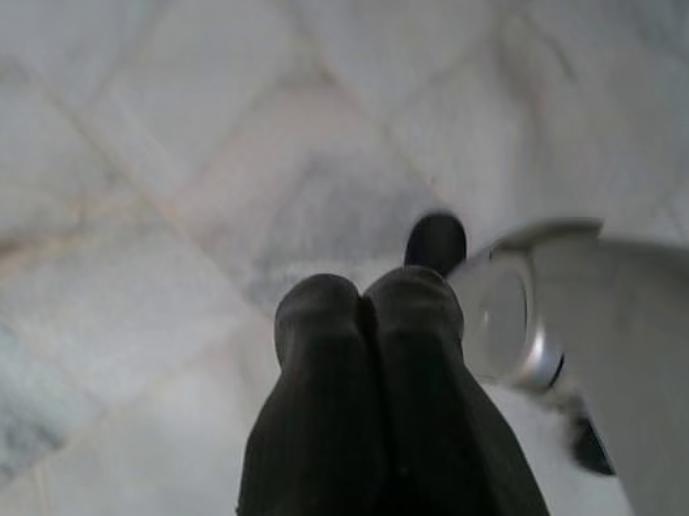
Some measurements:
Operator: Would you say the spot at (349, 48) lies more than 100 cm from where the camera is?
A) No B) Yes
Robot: A)
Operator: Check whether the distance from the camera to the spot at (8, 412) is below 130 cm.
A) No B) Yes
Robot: B)
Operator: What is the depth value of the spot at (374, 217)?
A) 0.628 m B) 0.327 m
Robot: A)
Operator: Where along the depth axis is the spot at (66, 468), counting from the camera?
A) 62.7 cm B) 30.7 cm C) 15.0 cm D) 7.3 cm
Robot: A)
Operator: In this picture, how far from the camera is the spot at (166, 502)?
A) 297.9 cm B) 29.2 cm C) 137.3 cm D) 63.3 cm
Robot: D)
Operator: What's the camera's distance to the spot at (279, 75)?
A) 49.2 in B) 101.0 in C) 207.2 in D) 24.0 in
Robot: D)
